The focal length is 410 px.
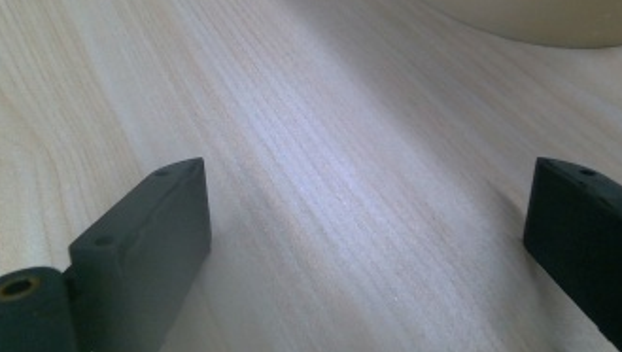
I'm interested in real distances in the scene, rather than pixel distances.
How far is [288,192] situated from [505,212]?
5.7cm

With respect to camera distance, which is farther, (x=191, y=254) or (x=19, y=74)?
(x=19, y=74)

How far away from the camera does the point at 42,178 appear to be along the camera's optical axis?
115mm

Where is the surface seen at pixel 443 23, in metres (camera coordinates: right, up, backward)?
(0.045, 0.051, -0.134)

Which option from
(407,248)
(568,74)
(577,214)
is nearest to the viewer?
(577,214)

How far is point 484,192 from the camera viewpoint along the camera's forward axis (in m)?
0.107

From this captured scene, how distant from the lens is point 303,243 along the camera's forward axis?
0.103 m

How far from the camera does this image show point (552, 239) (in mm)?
79

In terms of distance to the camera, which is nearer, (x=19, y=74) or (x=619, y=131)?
(x=619, y=131)

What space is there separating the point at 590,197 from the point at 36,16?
173mm

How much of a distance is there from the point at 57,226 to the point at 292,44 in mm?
85

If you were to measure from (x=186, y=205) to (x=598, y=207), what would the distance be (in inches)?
2.88

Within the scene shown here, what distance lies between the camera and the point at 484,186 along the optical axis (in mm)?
108

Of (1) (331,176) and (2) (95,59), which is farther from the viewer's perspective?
(2) (95,59)

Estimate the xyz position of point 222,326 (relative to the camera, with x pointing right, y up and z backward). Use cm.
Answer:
(-2.0, -3.4, -9.6)

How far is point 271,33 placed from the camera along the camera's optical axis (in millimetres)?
136

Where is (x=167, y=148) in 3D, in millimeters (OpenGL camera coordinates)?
(-40, 8, -118)

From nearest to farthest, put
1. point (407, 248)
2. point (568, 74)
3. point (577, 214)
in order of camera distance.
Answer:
point (577, 214) < point (407, 248) < point (568, 74)

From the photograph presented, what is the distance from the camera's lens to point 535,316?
93 mm

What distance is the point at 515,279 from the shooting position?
97 millimetres

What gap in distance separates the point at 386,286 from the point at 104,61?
11.1 centimetres

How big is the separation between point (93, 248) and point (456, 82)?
0.348 feet

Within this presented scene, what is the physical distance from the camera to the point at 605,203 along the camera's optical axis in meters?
0.066
